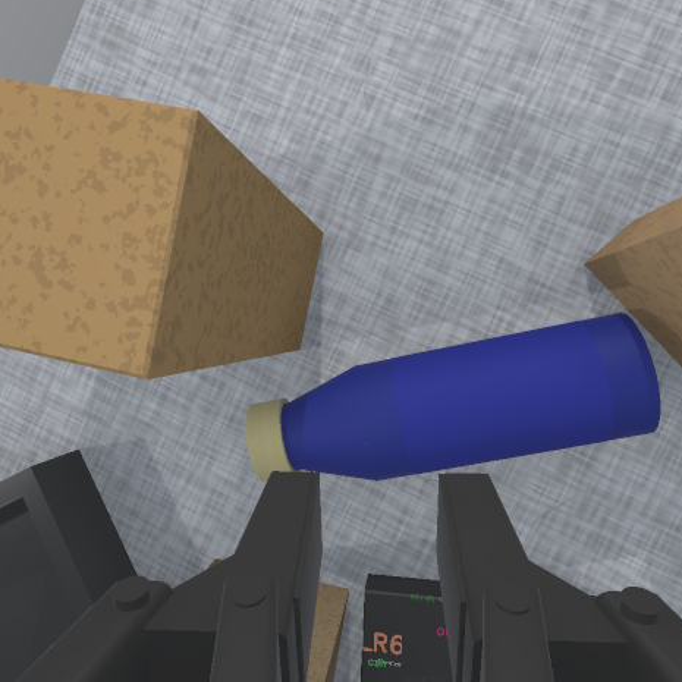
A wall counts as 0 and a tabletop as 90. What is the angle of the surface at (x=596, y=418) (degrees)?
about 62°

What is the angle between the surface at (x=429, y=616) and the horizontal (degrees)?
about 0°

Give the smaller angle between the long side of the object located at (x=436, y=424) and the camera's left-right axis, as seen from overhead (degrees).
about 12°

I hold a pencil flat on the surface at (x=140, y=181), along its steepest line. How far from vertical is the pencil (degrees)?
about 90°

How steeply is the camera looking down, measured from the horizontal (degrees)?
about 83°

